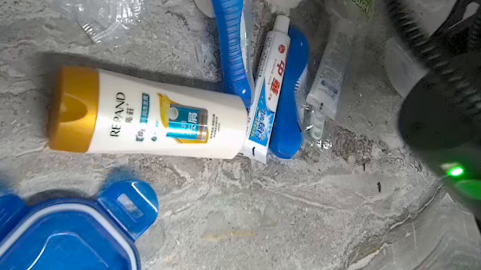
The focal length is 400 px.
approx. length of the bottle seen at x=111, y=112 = 11.8 cm
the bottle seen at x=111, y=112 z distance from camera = 21.4 cm
